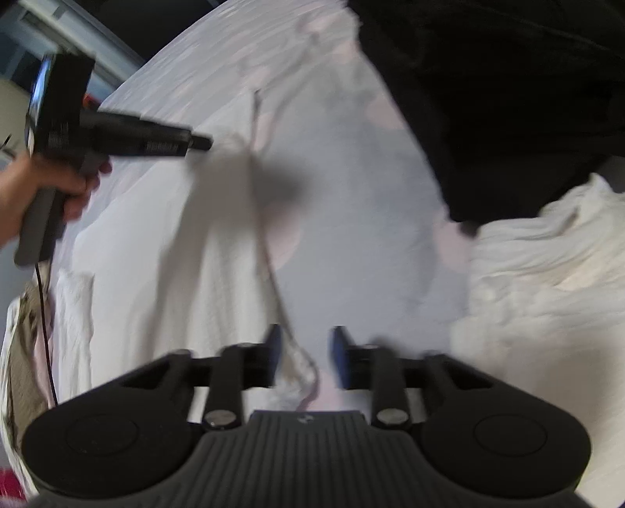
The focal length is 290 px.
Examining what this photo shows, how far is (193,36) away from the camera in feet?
2.392

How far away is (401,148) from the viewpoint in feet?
0.741

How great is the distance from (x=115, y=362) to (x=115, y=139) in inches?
11.40

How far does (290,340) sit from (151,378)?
14.7cm

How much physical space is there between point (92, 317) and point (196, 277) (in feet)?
0.873

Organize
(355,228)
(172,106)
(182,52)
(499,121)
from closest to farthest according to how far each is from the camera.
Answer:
(499,121) → (355,228) → (172,106) → (182,52)

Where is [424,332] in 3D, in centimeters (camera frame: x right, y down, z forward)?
(7.4, 4.4, 17.6)

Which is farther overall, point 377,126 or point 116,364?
point 116,364

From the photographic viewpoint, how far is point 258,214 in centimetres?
27.2

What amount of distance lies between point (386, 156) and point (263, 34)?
1.453 feet

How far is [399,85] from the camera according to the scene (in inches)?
7.16

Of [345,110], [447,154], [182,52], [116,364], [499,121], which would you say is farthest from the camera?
[182,52]

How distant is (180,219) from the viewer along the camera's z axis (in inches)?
12.99

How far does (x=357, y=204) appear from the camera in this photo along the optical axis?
0.227 metres

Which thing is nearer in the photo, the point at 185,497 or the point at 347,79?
the point at 185,497

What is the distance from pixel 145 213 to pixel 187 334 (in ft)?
0.726

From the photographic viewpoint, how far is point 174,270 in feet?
0.996

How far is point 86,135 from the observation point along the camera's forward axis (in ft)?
0.457

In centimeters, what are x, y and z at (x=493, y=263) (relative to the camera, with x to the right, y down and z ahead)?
(9.3, 0.0, 12.7)

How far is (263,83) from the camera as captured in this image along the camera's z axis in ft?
1.166

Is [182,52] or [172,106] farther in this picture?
[182,52]

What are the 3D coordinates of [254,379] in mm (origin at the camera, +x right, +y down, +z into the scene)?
(-19, 40, 95)

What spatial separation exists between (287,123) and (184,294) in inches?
8.44
